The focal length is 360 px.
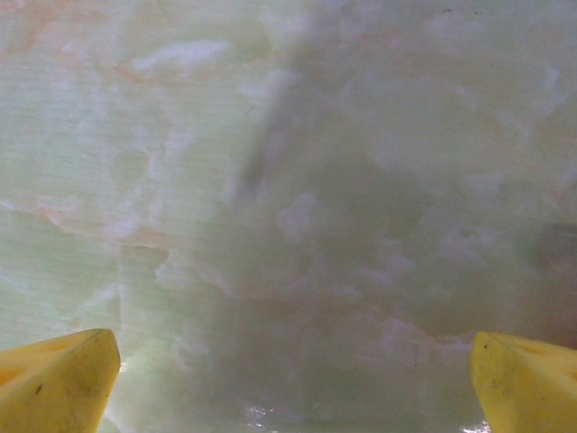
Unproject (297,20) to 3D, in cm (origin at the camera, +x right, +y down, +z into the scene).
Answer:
(0.3, -6.0, 10.8)

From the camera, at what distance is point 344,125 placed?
0.349ft

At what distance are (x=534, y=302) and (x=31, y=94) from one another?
0.168m

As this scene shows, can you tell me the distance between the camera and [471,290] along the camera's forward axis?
103 millimetres

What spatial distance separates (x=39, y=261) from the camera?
11.2 cm

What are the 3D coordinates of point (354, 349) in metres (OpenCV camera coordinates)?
(0.020, 0.040, 0.105)

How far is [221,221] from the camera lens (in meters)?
0.108

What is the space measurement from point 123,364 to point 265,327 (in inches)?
1.82

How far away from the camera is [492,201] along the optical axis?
103 mm

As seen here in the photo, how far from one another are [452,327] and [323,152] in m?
0.064

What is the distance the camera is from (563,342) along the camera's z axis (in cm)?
10.1

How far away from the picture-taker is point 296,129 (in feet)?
0.352

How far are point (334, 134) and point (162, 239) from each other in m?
0.061

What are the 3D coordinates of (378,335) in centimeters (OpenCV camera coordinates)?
(2.6, 3.5, 10.4)

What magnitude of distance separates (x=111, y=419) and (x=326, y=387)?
0.222 feet

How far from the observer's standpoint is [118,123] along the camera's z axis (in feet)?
0.364

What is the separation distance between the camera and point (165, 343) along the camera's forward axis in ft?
0.356

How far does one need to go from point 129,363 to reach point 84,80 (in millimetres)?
91
